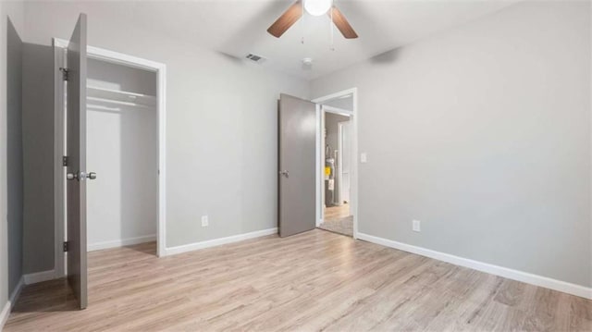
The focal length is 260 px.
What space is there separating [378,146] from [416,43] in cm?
124

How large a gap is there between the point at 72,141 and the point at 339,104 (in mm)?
4086

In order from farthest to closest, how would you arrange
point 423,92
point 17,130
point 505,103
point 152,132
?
point 152,132
point 423,92
point 505,103
point 17,130

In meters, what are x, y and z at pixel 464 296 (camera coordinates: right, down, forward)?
(1.29, 0.99, 2.01)

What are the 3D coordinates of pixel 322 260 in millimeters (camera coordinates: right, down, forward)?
(277, 992, 2770)

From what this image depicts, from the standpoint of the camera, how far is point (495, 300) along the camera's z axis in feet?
6.41

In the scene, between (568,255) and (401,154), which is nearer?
(568,255)

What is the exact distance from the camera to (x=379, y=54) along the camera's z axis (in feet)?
10.8

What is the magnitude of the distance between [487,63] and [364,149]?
154 cm

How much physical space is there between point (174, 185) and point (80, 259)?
1.25 metres

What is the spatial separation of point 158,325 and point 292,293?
92 cm

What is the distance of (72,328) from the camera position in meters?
1.59

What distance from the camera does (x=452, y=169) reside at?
2689mm

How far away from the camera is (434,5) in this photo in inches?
90.6

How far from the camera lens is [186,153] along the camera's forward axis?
3035 mm

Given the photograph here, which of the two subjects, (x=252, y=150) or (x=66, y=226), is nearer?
(x=66, y=226)

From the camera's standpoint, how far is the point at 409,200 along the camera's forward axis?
3047 millimetres

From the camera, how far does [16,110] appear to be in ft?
6.41

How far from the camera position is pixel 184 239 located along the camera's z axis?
9.92 feet

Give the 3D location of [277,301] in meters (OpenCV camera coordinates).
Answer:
(-0.14, 0.99, 1.93)

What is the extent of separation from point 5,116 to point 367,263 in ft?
10.1

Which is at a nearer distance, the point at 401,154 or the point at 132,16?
the point at 132,16

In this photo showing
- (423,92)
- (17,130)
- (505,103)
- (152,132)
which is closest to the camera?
(17,130)
